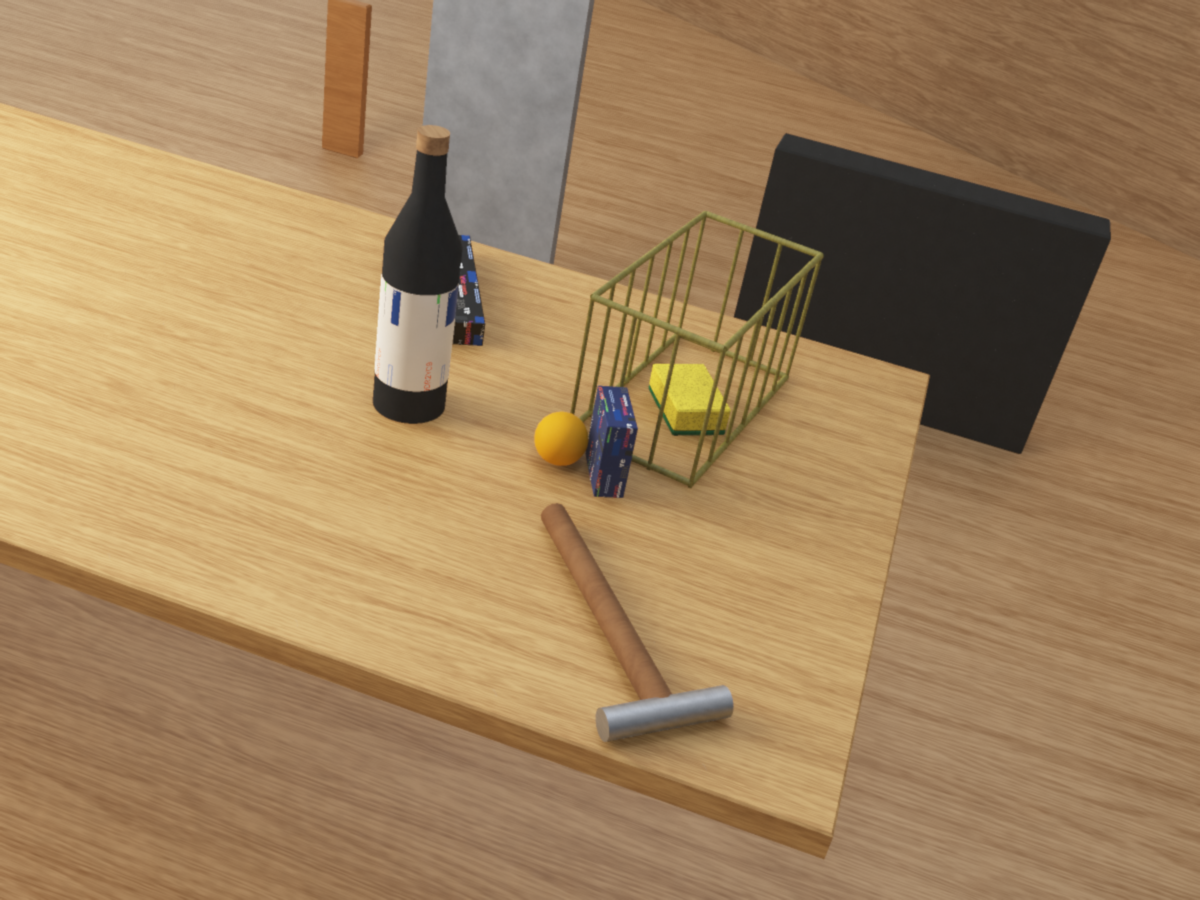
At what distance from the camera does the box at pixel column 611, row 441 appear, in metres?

1.25

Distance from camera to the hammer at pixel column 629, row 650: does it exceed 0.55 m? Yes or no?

Yes.

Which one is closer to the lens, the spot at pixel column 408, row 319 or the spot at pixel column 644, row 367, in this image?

spot at pixel column 408, row 319

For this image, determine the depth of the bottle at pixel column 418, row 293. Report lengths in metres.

1.25

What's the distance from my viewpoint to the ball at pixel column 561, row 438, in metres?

1.28

